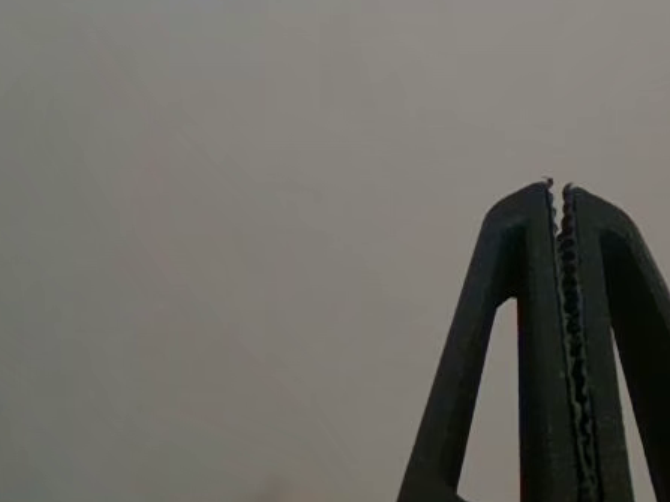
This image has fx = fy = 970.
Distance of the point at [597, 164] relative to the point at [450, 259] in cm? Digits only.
10.5

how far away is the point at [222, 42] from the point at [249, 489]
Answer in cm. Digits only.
44.9

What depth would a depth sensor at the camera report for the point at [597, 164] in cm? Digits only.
44.3

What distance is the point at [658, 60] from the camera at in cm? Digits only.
39.0

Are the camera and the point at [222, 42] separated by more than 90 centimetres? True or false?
false

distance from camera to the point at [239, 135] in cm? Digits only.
45.9

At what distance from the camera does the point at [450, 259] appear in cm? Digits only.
51.3

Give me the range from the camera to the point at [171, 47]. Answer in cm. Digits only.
42.3

